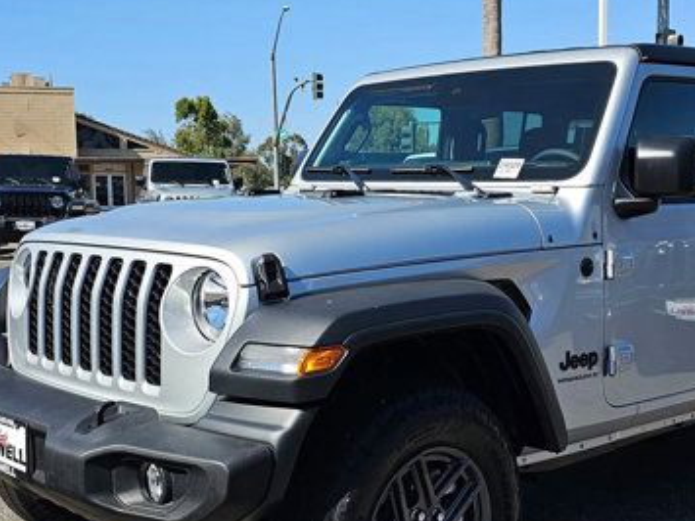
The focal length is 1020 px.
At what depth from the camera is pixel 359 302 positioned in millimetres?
2867

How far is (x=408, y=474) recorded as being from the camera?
304cm

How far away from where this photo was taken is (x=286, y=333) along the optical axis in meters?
2.75

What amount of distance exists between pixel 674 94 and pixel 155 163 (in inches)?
698

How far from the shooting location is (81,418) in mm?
3065

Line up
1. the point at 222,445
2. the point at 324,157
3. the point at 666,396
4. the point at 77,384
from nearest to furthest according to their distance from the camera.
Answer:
the point at 222,445 < the point at 77,384 < the point at 666,396 < the point at 324,157

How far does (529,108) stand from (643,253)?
74 cm

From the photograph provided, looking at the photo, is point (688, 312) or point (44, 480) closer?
point (44, 480)

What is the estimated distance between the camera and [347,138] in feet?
15.5

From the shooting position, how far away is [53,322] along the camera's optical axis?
3422 millimetres

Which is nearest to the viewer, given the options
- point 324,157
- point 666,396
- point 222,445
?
point 222,445

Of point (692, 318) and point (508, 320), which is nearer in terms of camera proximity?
point (508, 320)

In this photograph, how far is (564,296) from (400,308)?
816mm

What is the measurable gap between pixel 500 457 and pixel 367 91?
2.21 meters

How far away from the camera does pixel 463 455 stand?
311 centimetres

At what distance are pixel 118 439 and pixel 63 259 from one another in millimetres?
828

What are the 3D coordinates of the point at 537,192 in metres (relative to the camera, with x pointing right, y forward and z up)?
(0.69, 3.68, 0.25)

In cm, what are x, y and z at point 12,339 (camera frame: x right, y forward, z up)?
(-117, 369, -28)

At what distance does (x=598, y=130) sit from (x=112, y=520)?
2136 millimetres

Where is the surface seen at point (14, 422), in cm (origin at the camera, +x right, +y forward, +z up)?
(-101, 322, -49)

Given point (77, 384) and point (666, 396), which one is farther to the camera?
point (666, 396)

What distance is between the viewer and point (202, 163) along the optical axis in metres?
20.7

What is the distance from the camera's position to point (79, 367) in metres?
3.30
